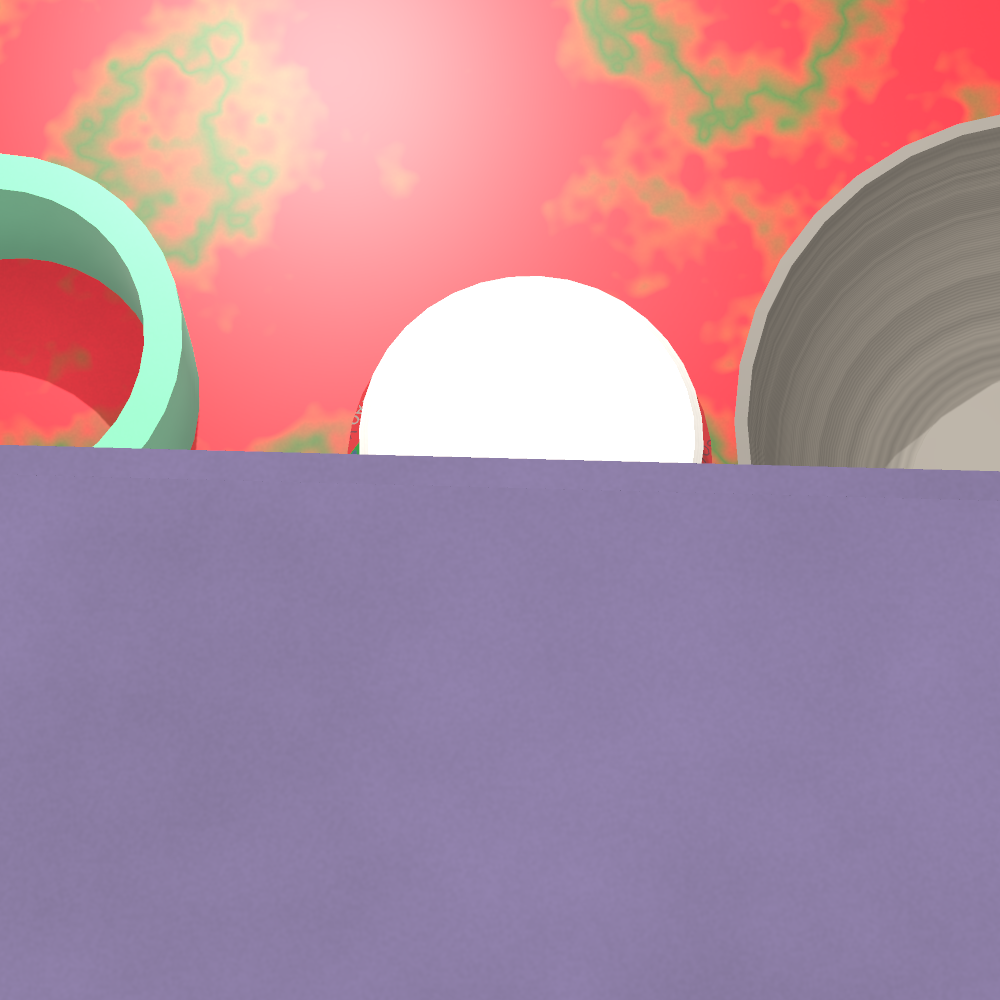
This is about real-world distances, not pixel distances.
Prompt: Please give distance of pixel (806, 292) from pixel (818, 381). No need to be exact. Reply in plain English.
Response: Approximately 26 mm.

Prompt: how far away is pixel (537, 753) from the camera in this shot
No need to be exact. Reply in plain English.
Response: 395 mm.

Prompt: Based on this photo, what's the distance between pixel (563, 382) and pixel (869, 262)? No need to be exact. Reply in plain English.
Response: About 116 mm, straight-line.

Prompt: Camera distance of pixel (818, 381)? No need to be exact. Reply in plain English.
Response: About 764 mm from the camera.

